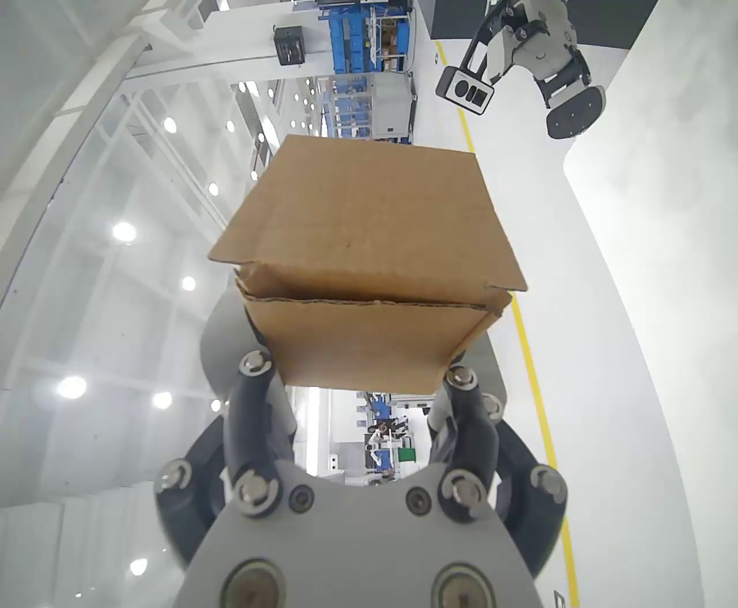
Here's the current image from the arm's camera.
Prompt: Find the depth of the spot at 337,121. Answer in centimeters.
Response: The camera is 607.7cm from the spot at 337,121.

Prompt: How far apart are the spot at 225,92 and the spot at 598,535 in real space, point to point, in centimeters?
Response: 1208.5cm or so.

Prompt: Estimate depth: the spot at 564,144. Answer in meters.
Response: 1.476m from the camera.

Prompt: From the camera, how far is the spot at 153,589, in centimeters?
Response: Maybe 603.3cm.

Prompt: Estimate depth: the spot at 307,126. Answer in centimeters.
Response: Looks like 847.2cm.

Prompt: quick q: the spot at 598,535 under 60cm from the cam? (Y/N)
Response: N.

